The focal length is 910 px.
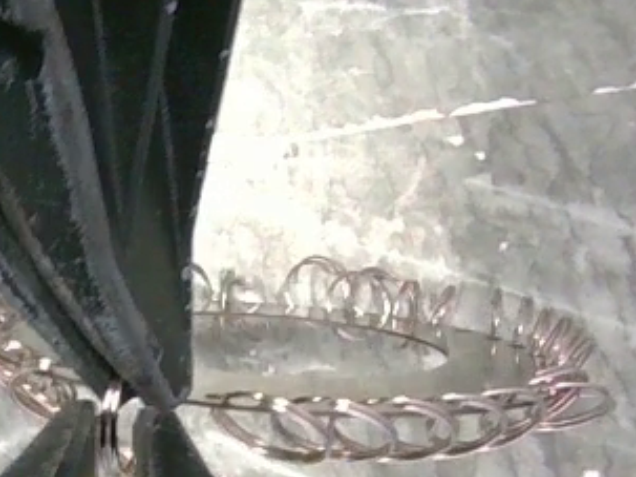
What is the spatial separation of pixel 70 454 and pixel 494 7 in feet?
0.716

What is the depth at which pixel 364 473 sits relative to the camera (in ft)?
0.985

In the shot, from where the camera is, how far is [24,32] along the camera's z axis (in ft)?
0.288

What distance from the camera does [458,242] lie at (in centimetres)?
29.9

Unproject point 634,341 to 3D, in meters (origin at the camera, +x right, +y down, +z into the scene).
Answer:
(0.092, 0.031, 0.289)

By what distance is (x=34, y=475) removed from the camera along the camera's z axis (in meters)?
0.112

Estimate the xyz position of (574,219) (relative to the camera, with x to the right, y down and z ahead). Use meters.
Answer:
(0.075, -0.005, 0.294)

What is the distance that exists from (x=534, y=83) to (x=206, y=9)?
0.175 m

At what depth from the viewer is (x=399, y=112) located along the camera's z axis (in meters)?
0.304

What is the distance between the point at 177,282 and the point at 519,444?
0.179 m

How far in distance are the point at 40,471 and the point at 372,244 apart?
0.199 m

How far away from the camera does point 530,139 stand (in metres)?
0.297

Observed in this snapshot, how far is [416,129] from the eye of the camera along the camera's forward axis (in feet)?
0.995

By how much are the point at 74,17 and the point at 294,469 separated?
21.5cm

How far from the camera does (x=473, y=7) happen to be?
302mm

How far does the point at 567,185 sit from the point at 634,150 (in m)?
0.021

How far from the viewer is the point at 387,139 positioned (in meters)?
0.304

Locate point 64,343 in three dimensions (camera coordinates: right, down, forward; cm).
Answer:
(-3.8, 1.6, 13.1)
